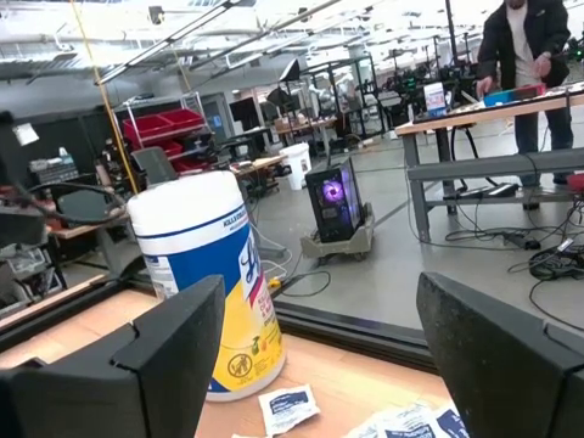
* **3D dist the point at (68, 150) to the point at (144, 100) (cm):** 103
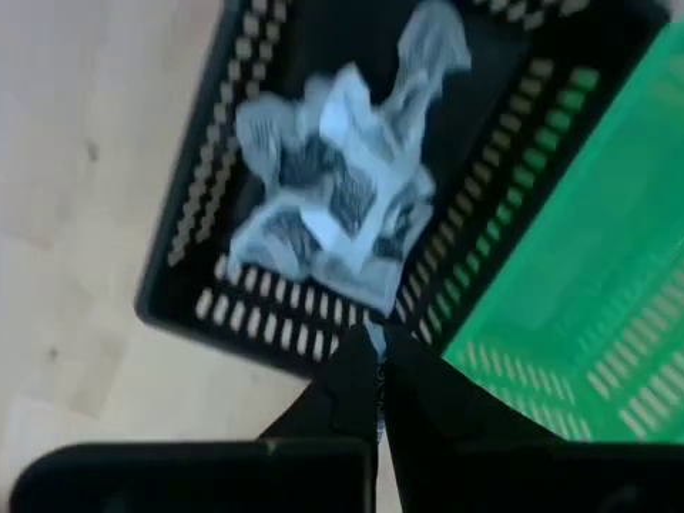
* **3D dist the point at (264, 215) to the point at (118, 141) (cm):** 7
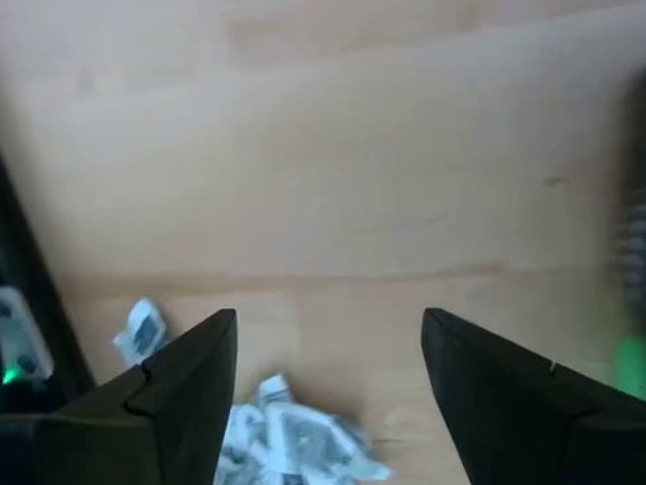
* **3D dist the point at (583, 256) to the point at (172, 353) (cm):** 16
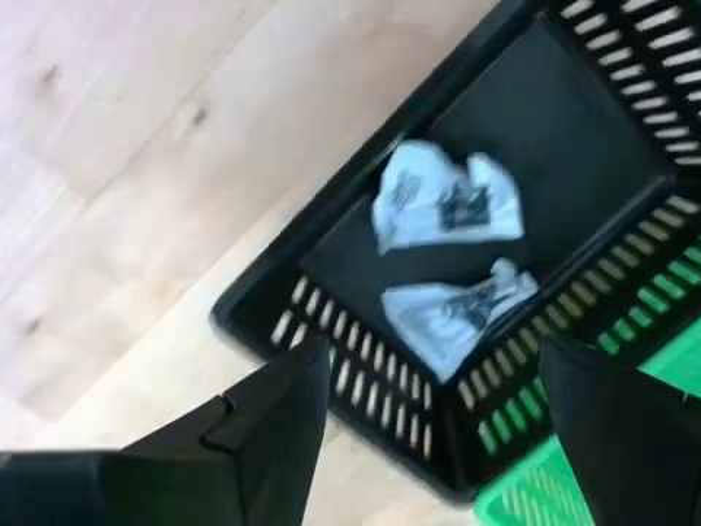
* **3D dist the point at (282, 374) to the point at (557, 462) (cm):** 18
